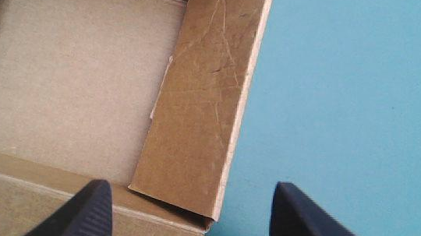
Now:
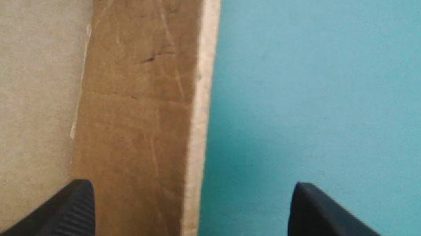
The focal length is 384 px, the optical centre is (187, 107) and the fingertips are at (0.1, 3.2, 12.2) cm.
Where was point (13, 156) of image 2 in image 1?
[104, 128]
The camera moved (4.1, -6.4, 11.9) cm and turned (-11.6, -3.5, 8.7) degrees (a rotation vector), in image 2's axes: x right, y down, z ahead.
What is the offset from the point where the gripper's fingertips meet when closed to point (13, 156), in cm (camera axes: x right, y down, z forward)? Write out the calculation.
Match in image 1: (104, 128)
Lens distortion: small
With the camera's turn undone = (104, 128) rotated by (11.6, 3.5, -8.7) degrees = (126, 61)
Parallax in x = 126 - 13 = 113 px
Pixels from centre = 126 - 187 = -61 px
Depth = (focal length * move right - pixels from centre * move ahead) / parallax = (384 * 4.1 - (-61) * 11.9) / 113 = (1574.4 - (-725.9)) / 113 = 2300.3 / 113 = 20.4 cm
Right of the camera = (x - centre x) * depth / focal length = (13 - 187) * 20.4 / 384 = -9.2 cm
Down from the camera = (y - centre y) * depth / focal length = (156 - 107) * 20.4 / 384 = 2.6 cm
Offset = (right, down, depth) - fingertips = (-9.2, 2.6, 20.4) - (0.1, 3.2, 12.2) = (-9.3, -0.6, 8.2) cm
Would the fingertips close on that exact spot? no
